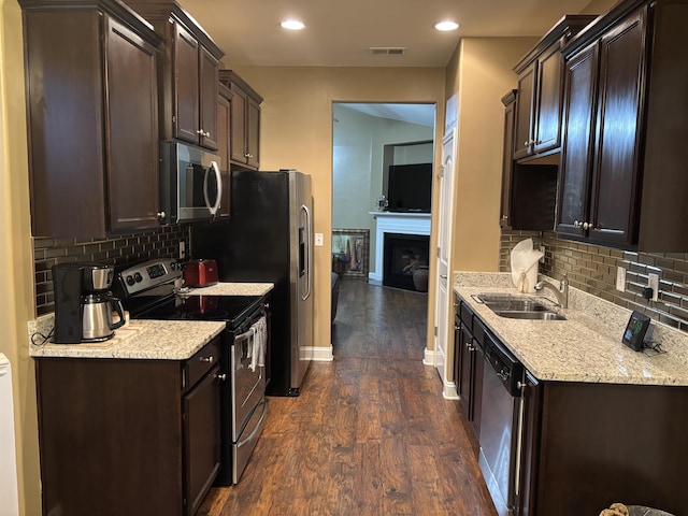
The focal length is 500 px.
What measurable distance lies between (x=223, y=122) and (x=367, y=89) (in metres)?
1.58

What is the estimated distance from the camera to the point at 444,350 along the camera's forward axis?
4020 millimetres

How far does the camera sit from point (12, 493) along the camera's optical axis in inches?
72.2

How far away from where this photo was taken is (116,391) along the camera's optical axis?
6.59 feet

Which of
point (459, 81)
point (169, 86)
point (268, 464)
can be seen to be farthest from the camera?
point (459, 81)

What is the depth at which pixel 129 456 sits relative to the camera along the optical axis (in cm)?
203

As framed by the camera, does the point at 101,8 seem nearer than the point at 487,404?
Yes

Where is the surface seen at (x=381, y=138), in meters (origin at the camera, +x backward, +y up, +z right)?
(-9.66, 2.33, 0.72)

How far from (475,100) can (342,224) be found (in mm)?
6426

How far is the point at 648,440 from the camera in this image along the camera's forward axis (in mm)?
1834

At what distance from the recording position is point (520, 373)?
206 centimetres

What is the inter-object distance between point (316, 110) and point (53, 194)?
2.87 metres

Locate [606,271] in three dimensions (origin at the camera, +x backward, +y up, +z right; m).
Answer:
(-2.58, -0.07, 1.37)

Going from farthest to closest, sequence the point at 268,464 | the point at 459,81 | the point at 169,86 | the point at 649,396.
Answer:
the point at 459,81 > the point at 268,464 > the point at 169,86 > the point at 649,396

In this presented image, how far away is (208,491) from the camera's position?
2449mm

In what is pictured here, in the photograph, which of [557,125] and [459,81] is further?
[459,81]

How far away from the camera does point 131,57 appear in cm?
215

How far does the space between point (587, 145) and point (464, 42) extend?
1793 millimetres

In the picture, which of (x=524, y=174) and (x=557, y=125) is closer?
(x=557, y=125)

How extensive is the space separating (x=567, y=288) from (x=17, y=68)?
287cm

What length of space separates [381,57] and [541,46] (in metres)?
1.67

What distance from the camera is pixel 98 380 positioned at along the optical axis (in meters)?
2.00

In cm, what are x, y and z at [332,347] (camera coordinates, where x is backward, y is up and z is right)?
(-498, -90, -11)
